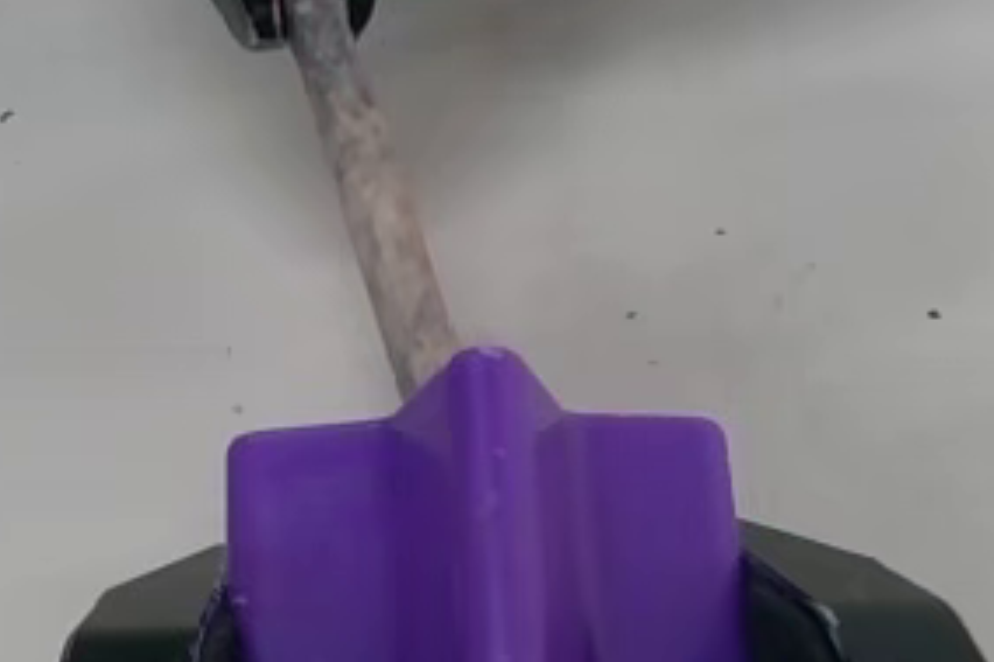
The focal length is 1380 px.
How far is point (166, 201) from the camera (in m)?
0.129
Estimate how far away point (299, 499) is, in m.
0.087
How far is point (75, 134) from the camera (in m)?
0.134
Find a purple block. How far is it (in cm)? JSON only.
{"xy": [484, 583], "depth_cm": 7.5}
